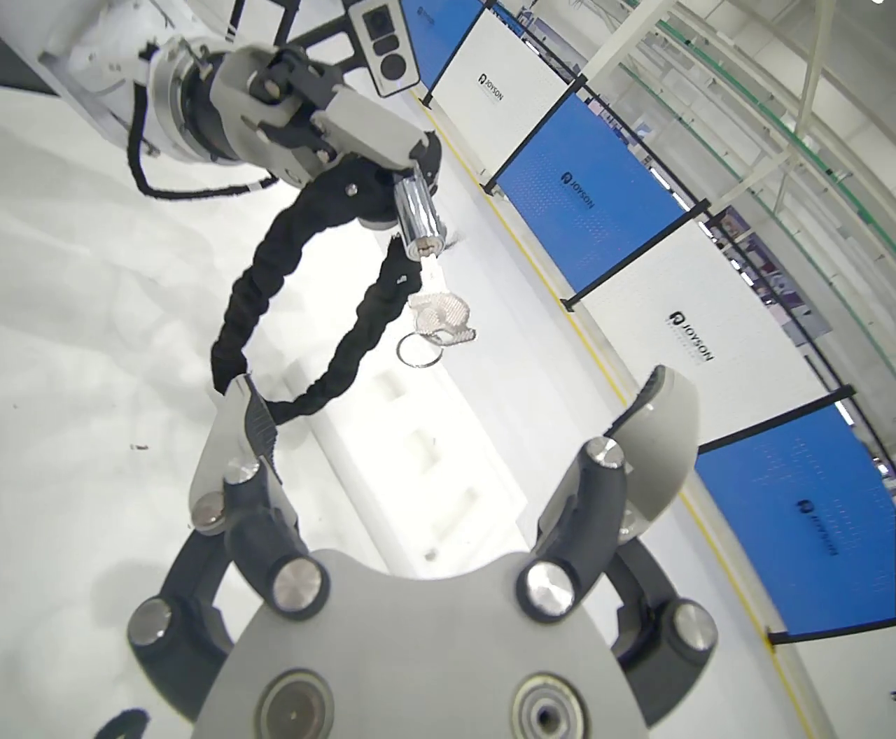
What's the actual width across the lock located at (419,212)? Measure in millimeters.
18 millimeters
Please, the length of the lock located at (419,212)?
1: 22 millimeters
2: 6 millimeters
3: 41 millimeters
4: 12 millimeters
3
Please tell me the depth of the lock located at (419,212) as seen from the camera.
1: 155 millimeters
2: 81 millimeters
1
